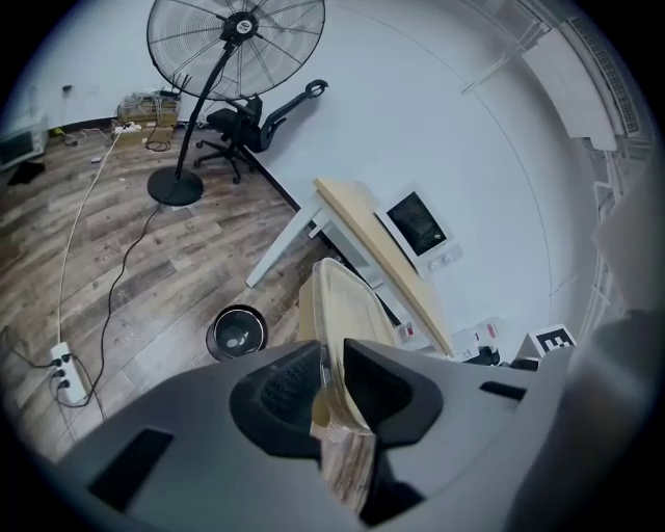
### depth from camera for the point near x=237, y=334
29 in.

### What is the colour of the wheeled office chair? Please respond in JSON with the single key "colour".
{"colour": "black"}

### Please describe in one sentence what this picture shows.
A gripper holds a pale, tray-like object in a room with a wood-look floor, a table, a wheeled chair and a large standing fan.

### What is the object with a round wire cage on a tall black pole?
It is a pedestal fan.

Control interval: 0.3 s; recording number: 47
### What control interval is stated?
The stated control interval is 0.3 s.

